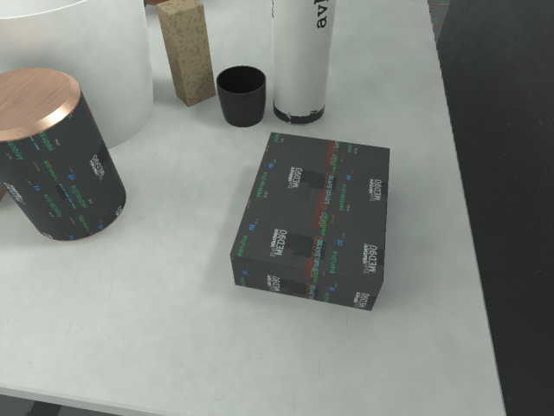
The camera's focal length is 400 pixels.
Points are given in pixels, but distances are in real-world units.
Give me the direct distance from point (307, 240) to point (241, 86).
8.5 inches.
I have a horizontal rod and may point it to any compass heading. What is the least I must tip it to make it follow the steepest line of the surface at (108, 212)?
90°.
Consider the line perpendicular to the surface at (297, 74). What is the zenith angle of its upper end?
90°.
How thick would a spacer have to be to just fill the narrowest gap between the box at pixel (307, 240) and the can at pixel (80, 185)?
4.3 inches.
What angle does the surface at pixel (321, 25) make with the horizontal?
90°.
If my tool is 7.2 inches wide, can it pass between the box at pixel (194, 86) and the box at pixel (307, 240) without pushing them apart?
No.
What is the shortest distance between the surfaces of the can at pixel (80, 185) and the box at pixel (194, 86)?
4.5 inches.
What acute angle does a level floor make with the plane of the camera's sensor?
39°.
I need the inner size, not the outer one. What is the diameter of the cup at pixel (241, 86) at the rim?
1.8 inches.
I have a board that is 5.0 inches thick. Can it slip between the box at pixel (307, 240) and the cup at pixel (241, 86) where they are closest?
No.
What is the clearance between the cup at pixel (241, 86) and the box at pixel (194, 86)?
0.9 inches.
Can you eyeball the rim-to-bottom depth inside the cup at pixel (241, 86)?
1.5 inches.
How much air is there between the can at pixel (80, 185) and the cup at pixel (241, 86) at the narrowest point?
4.6 inches.
